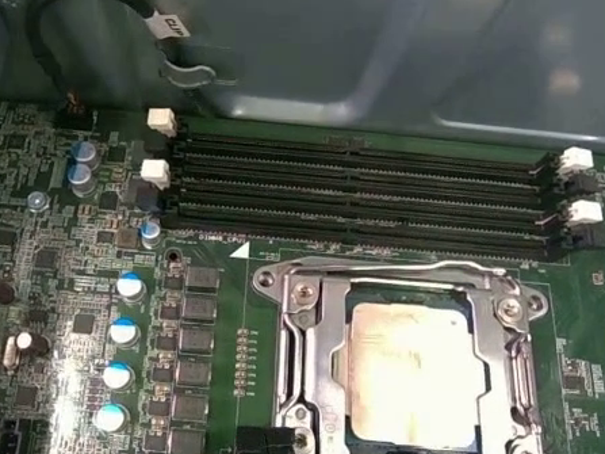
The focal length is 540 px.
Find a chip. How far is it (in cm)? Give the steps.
Position in the image: (186, 442)
Edges: (169, 442), (203, 442)
Size in the image = 203 − 169 = 34 px
Real size ≈ 1.0 cm
Distance = focal length × real size / size in the image = 540 × 1.0 / 34 = 15.9 cm
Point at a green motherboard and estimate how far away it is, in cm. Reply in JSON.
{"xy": [601, 340], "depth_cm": 18.3}
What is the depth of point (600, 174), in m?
0.20
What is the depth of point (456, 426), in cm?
16.3
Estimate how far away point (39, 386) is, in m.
0.17
